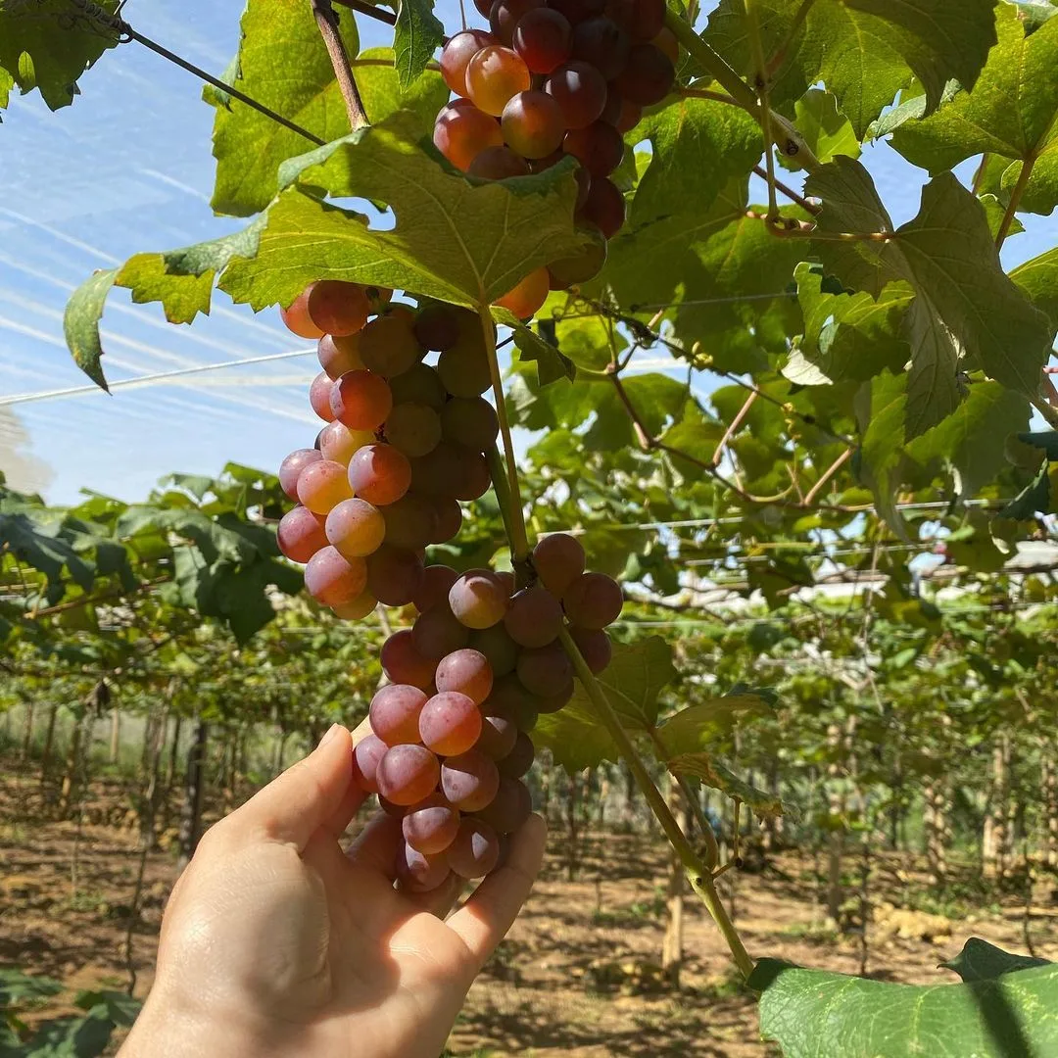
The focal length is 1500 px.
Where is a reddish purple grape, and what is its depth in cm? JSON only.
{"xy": [397, 713], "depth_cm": 52.6}
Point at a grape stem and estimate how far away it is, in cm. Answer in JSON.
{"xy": [660, 809], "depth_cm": 51.9}
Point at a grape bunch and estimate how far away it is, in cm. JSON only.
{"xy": [456, 615], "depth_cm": 51.6}
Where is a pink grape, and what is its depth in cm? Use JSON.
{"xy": [450, 724], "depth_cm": 50.1}
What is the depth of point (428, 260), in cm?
48.1
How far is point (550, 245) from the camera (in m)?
0.47
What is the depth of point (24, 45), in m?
0.65
